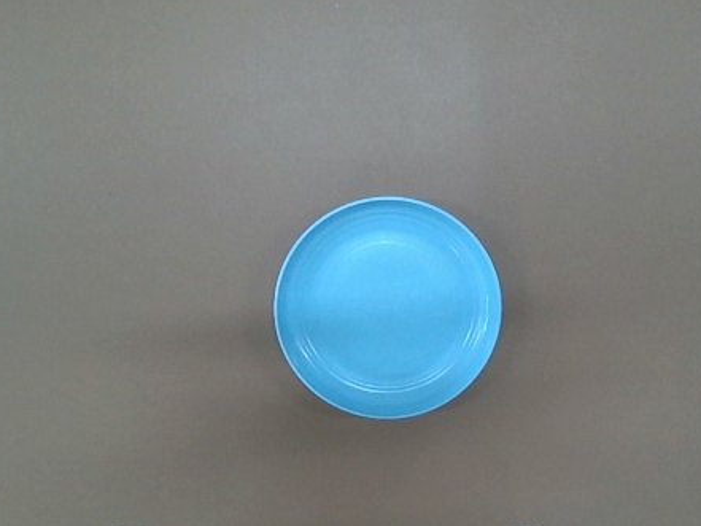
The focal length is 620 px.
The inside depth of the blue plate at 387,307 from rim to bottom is 0.019 m.
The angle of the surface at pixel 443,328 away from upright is 85 degrees.
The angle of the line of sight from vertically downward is 7 degrees.
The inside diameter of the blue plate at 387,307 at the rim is 0.184 m.
